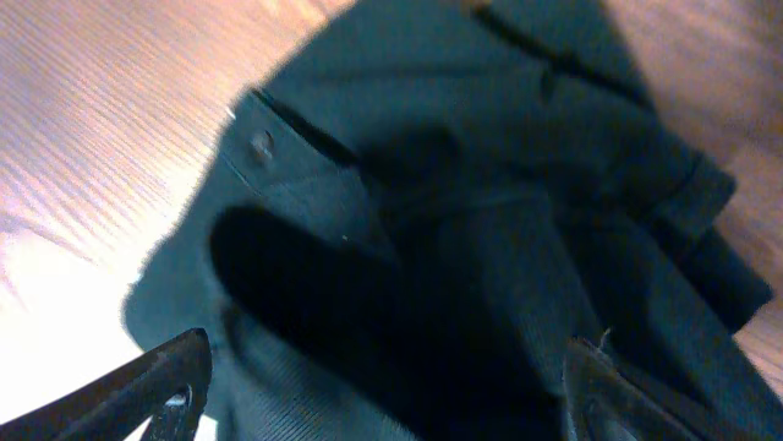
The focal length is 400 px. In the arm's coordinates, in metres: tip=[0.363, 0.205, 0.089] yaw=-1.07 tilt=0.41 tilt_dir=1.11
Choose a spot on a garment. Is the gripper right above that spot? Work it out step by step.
Garment: at (447, 218)
Going straight down, the gripper lands at: (409, 324)
Gap right in the image ~ 0.009 m
Gap up in the image ~ 0.031 m
Image right, in the arm's axes = (cos(yaw), sin(yaw)) = (cos(-1.07), sin(-1.07)) = (0.480, -0.877)
Image up, in the arm's axes = (-sin(yaw), cos(yaw)) = (0.877, 0.480)
Move = gap right * image right + gap up * image up = 0.009 * (0.480, -0.877) + 0.031 * (0.877, 0.480) = (0.032, 0.007) m
Target = tip + move = (0.363, 0.205) + (0.032, 0.007) = (0.395, 0.212) m
Length of the move = sqrt(0.032**2 + 0.007**2) = 0.033 m
Lined up (within 0.02 m)? 0.033 >= 0.02, so no
